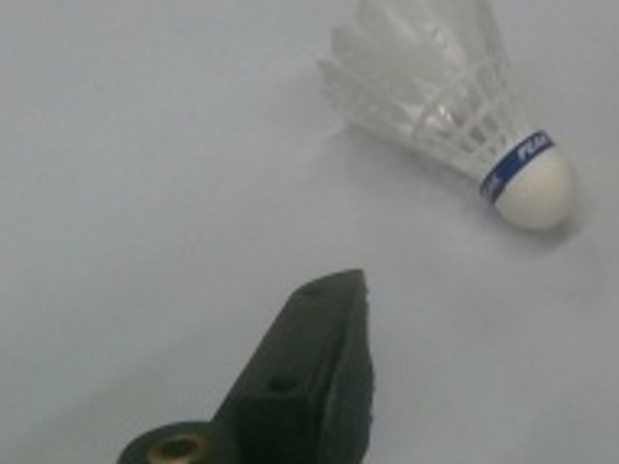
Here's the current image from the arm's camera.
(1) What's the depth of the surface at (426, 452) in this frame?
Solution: about 170 millimetres
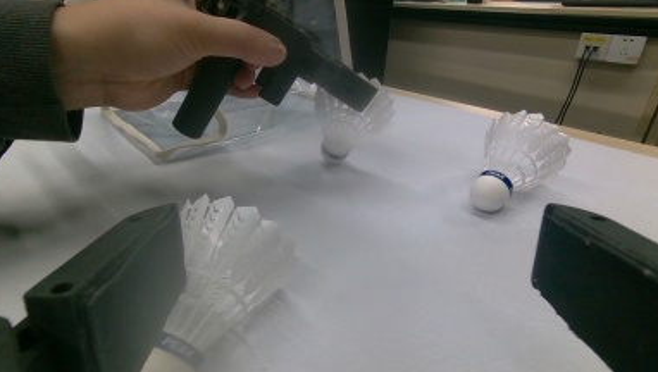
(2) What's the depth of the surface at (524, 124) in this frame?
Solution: about 278 millimetres
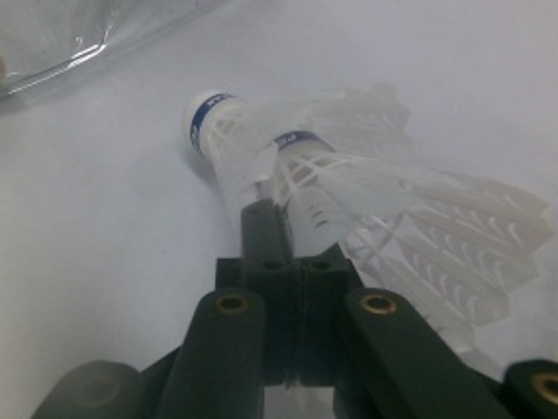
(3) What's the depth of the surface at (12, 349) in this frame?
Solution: about 130 millimetres
